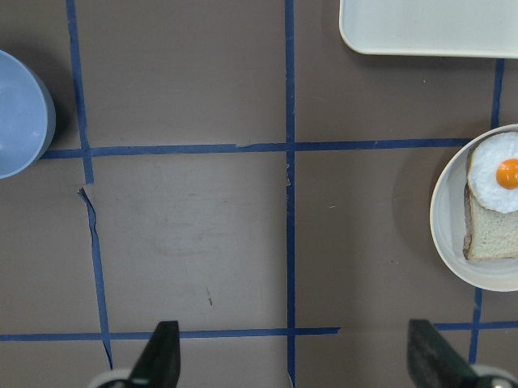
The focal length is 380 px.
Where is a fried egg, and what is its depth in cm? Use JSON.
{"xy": [494, 166], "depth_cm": 42.4}
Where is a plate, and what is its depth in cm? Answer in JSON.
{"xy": [495, 275], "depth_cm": 46.6}
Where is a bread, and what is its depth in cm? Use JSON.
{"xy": [491, 230], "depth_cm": 44.9}
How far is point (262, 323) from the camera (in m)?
0.48
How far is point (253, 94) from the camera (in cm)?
43.1
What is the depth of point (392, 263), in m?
0.47
